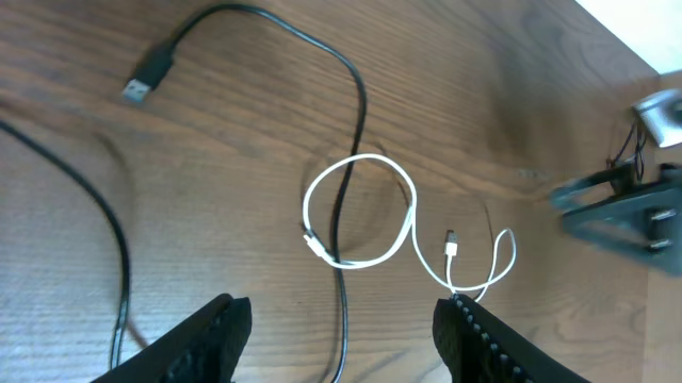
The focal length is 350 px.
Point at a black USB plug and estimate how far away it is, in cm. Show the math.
Pixel: (155, 64)
Edges: (130, 99), (169, 44)
Size in the image = sqrt((169 - 130)^2 + (99 - 44)^2) = 67 px
True size: about 4.8 cm
Depth = focal length * true size / size in the image = 350 * 4.8 / 67 = 25.1 cm
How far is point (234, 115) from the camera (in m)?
0.274
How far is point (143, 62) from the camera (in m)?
0.239
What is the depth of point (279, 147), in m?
0.294
